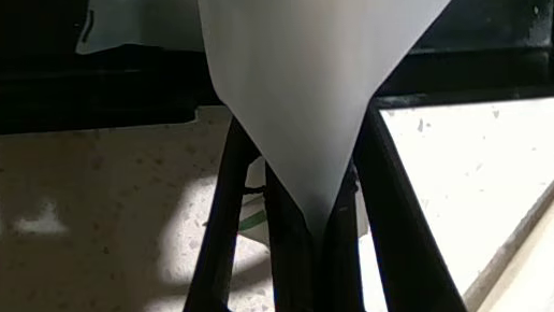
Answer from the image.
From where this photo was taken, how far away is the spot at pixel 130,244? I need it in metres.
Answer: Roughly 0.254 metres from the viewpoint.
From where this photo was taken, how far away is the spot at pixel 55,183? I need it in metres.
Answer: Roughly 0.244 metres from the viewpoint.
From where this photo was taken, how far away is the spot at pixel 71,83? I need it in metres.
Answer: Roughly 0.211 metres from the viewpoint.
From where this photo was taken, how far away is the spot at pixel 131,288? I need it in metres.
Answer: Roughly 0.259 metres from the viewpoint.
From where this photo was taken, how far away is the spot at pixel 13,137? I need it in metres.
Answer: Roughly 0.238 metres from the viewpoint.
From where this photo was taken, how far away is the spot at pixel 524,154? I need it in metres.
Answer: Roughly 0.260 metres from the viewpoint.
